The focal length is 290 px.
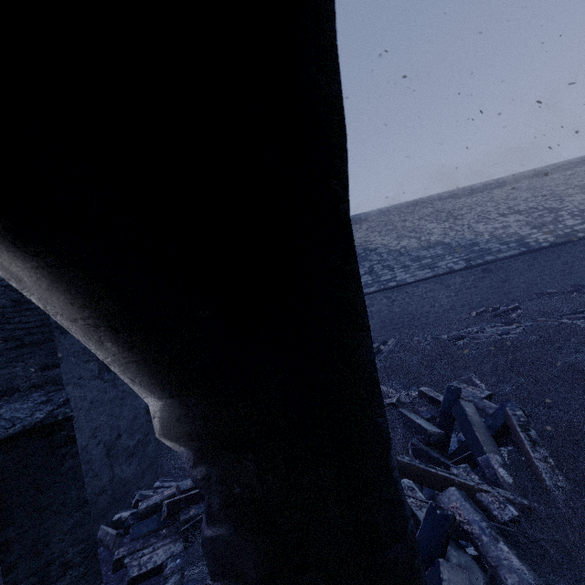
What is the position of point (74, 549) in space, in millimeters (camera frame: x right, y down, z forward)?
(-1938, 2287, 2600)

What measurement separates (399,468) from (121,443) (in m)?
4.69

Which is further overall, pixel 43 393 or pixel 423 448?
pixel 423 448

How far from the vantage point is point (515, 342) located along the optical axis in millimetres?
7383

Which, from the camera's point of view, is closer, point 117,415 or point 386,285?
point 117,415

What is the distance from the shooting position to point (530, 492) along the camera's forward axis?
2697 millimetres

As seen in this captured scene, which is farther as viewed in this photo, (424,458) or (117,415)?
(117,415)

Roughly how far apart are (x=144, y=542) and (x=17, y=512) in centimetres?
200

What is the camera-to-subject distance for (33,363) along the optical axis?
2.87 m

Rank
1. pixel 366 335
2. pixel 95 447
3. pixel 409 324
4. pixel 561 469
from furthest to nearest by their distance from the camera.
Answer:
pixel 409 324, pixel 95 447, pixel 561 469, pixel 366 335

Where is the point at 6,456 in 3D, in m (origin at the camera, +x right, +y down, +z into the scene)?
(-2.41, 1.39, 2.47)

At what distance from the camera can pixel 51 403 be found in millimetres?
2773

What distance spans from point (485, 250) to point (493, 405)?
14.8m

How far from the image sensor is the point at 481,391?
514cm

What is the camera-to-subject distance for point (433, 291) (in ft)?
52.1

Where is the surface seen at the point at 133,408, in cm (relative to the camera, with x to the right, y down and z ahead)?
(-313, 229, 578)

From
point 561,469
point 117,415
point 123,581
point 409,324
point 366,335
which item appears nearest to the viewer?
point 366,335

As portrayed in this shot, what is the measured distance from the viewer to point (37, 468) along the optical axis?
2580 mm

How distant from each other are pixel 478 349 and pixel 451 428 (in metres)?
4.86

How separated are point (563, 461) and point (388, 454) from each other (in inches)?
122

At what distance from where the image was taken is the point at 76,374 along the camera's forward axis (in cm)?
461

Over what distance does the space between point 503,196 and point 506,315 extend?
13063mm

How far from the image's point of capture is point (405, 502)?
1.31 meters
